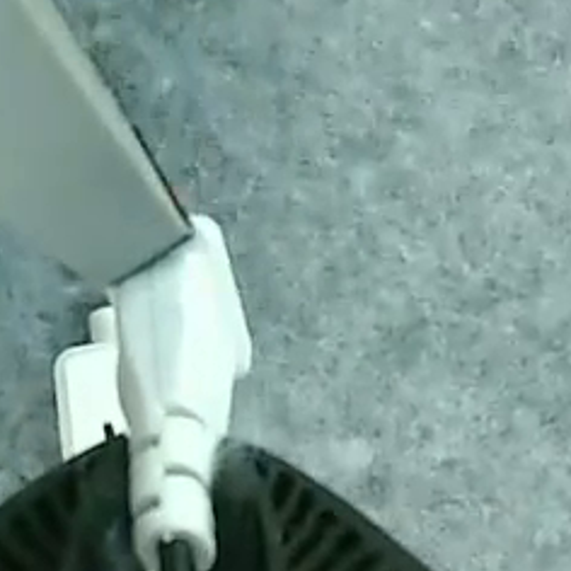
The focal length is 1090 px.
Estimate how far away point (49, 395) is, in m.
0.208
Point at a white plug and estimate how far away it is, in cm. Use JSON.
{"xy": [182, 323], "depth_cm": 12.8}
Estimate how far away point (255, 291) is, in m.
0.218
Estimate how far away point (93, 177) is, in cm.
11.8
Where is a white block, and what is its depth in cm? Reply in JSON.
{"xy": [85, 395], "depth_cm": 19.2}
